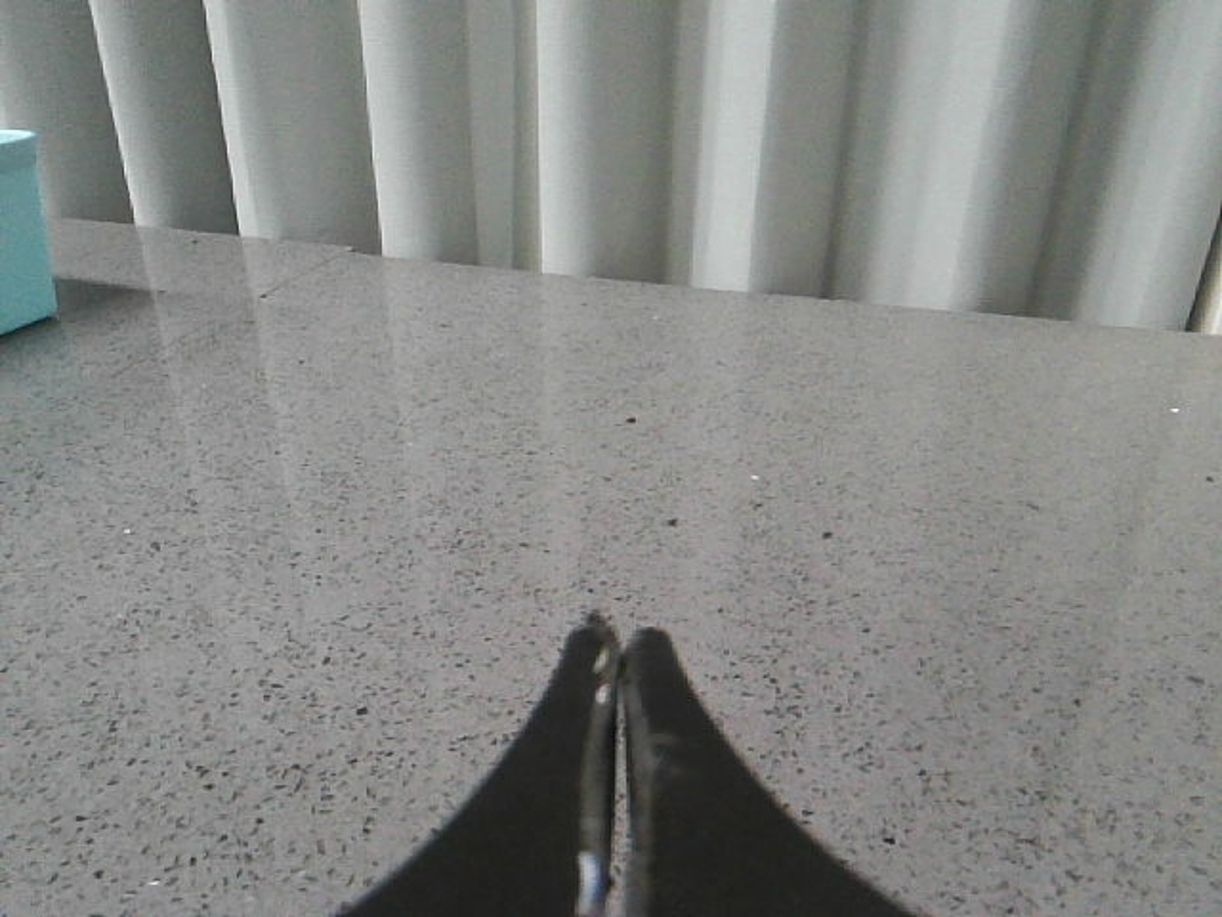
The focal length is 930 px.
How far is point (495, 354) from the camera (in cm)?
52.2
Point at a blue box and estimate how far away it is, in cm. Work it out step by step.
Position in the image: (23, 230)
Edges: (28, 130), (28, 325)
Apparent size = 325 - 130 = 195 px
True size ≈ 10.7 cm
Distance from the camera = focal length × true size / apparent size = 930 × 10.7 / 195 = 51.0 cm
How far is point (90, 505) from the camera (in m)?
0.372
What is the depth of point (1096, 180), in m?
0.573
